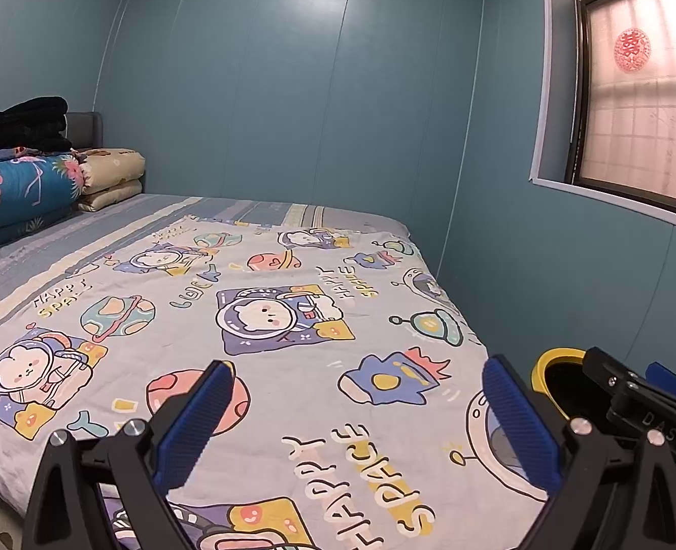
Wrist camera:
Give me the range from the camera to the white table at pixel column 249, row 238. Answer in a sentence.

I can't tell, because I don't see any white table.

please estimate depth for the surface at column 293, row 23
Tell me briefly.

Around 56.9 in.

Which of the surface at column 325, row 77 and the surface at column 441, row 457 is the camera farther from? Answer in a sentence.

The surface at column 325, row 77 is more distant.

